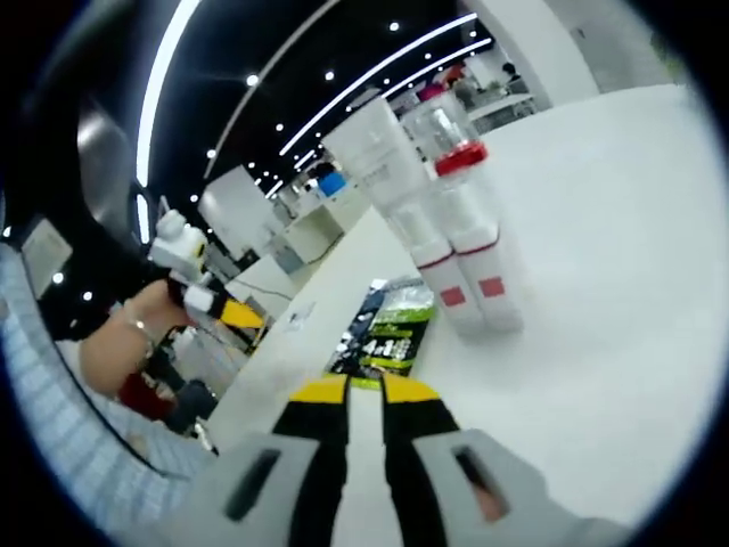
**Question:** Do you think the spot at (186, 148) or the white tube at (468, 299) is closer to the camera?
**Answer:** white tube at (468, 299)

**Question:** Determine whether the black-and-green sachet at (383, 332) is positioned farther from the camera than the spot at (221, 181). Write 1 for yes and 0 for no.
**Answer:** 0

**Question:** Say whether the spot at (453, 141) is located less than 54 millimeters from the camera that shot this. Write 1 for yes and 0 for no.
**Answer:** 0

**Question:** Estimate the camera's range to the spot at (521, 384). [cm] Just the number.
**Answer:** 11.8

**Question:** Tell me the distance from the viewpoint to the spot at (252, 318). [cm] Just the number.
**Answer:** 24.8

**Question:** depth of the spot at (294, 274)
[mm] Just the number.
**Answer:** 3731

